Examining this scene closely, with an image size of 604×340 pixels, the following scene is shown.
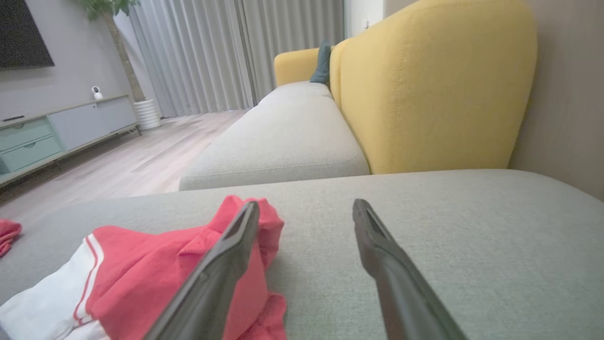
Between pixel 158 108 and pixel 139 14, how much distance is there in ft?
4.287

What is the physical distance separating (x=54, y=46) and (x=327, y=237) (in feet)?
11.437

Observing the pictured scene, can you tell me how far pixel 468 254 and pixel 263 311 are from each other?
0.725 ft

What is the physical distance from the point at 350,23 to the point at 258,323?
3319 mm

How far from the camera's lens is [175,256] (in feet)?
0.740

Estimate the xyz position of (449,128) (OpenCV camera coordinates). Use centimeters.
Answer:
(31.5, -13.0, 49.2)

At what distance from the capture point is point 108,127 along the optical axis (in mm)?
2398

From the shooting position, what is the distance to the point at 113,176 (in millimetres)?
1705

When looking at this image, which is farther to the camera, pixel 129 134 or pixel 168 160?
pixel 129 134

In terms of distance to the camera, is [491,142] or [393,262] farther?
[491,142]

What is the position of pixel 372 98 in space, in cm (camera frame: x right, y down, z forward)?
(18.3, -23.4, 60.3)

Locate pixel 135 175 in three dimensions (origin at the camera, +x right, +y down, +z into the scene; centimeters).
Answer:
(-120.9, -9.7, 166.4)

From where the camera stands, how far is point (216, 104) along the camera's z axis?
3719mm

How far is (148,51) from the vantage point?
338.9 cm

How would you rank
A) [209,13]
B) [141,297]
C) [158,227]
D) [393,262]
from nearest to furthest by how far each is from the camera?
[393,262], [141,297], [158,227], [209,13]

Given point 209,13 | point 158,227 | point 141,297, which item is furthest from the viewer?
point 209,13

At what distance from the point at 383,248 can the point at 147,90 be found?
4.396 metres

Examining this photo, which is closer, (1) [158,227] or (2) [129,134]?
(1) [158,227]

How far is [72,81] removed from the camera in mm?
2368

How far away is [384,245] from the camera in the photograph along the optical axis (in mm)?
80

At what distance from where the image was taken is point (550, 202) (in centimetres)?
31.5

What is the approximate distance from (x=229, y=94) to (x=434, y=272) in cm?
395.2

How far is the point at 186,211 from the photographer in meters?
0.396
